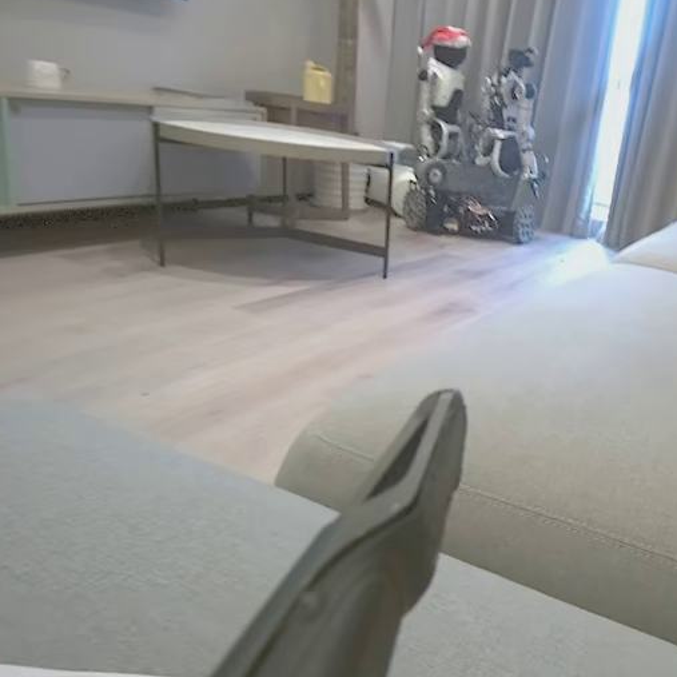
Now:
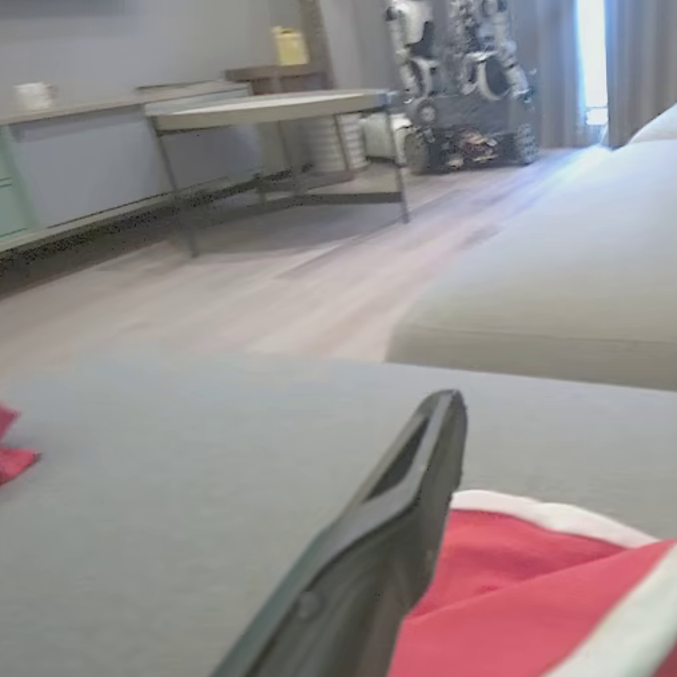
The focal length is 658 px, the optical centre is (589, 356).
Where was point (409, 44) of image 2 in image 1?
[435, 106]
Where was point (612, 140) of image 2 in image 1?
[608, 240]
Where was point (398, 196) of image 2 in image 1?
[383, 251]
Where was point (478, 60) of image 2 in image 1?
[497, 137]
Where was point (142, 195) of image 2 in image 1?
[125, 192]
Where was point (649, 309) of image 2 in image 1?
[564, 479]
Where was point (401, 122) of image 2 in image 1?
[407, 176]
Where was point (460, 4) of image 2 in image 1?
[492, 82]
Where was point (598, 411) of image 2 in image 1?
[454, 627]
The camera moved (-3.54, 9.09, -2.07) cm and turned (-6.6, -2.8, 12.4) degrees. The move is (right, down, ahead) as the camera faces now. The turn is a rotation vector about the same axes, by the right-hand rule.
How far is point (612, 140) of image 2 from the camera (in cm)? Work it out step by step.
Match in image 1: (608, 240)
Lens distortion: small
With the camera's turn undone = (608, 240) rotated by (6.6, 2.8, -12.4) degrees = (607, 155)
Disparity in y = 155 - 140 = 15 px
Pixels from centre = 155 - 356 = -201 px
Depth = (focal length × move down - pixels from centre × move ahead) / disparity = (658 × 9.09 - (-201) × (-2.07)) / 15 = (5981.22 - 416.07) / 15 = 5565.15 / 15 = 371.0 cm
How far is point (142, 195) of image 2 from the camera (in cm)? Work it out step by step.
Match in image 1: (125, 192)
Lens distortion: too large to triangulate
Estimated depth ≈ 232.2 cm
